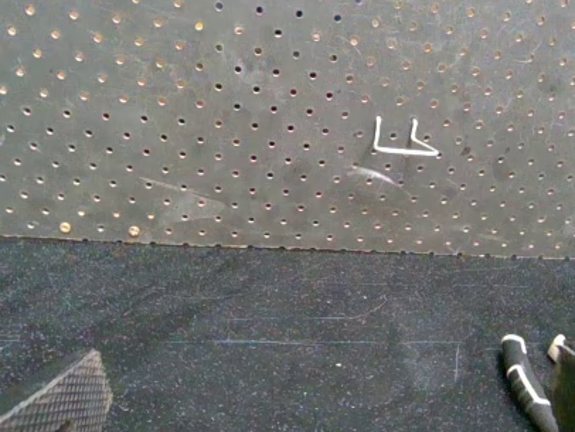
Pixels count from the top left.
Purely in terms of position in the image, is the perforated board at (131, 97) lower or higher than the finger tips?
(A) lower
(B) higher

B

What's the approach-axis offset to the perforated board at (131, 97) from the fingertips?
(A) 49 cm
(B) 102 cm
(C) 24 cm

C

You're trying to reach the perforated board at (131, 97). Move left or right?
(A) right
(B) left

B

